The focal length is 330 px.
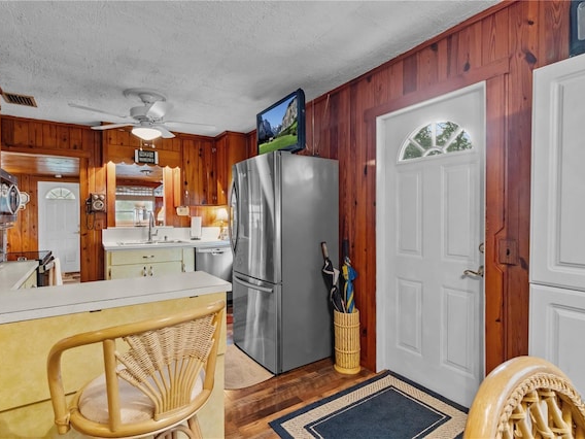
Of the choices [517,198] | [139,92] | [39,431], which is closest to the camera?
[39,431]

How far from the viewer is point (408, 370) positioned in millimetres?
2502

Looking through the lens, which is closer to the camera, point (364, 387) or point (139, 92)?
point (364, 387)

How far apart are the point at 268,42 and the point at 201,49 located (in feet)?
1.62

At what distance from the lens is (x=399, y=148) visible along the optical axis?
2.54 meters

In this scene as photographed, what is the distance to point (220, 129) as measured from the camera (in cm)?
450

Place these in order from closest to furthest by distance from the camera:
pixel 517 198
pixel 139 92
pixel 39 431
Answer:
pixel 39 431 < pixel 517 198 < pixel 139 92

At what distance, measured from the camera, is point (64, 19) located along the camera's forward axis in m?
1.98

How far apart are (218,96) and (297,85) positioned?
83 cm

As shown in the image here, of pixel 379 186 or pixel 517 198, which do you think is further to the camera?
pixel 379 186

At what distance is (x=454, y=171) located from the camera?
2.18 meters

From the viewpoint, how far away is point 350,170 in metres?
2.89

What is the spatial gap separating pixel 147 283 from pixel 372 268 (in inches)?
69.1

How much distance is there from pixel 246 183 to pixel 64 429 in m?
2.24

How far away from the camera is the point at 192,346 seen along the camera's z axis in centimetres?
105

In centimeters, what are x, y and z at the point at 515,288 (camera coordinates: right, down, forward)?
(124, 38, 181)

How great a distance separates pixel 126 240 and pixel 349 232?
3.12 meters

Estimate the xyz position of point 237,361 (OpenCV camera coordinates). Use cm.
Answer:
(-49, 125, 290)

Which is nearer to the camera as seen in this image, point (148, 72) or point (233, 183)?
point (148, 72)

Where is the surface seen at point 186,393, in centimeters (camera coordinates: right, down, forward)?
(-34, 56, 106)

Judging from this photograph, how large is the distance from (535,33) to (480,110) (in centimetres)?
45

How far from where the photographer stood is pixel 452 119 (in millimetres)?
2182

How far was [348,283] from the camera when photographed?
2702 millimetres
